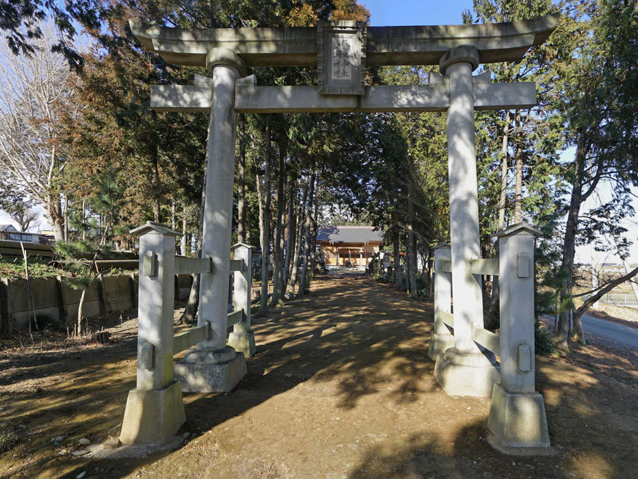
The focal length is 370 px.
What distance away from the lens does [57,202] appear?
710 inches

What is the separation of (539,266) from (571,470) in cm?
596

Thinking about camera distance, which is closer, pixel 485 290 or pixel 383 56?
pixel 383 56

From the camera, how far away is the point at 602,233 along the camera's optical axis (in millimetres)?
10674

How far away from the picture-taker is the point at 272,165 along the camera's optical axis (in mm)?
15607

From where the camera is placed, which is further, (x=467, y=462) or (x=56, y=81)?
(x=56, y=81)

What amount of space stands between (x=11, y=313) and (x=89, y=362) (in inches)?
125

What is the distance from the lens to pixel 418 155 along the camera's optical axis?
1279cm

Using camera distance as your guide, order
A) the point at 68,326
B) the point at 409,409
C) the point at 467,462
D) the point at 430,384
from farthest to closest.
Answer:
the point at 68,326 → the point at 430,384 → the point at 409,409 → the point at 467,462

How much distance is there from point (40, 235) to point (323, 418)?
106 feet

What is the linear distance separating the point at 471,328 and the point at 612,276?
310 inches

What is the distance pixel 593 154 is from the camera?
30.1 ft

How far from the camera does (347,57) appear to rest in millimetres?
4870

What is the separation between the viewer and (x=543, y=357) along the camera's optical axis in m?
6.24

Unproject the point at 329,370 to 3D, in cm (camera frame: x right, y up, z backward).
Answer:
(16, -182, -522)

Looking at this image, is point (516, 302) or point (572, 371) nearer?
point (516, 302)

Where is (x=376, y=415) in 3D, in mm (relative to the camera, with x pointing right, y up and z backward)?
(586, -1781, -3799)

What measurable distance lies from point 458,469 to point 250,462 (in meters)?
1.60

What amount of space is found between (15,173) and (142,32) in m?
17.1

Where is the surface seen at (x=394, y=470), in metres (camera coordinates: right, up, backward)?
(0.57, -1.74, -2.82)

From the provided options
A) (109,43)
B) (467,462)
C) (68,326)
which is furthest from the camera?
(68,326)

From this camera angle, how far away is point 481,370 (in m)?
4.32

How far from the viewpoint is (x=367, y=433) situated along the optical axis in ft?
11.2
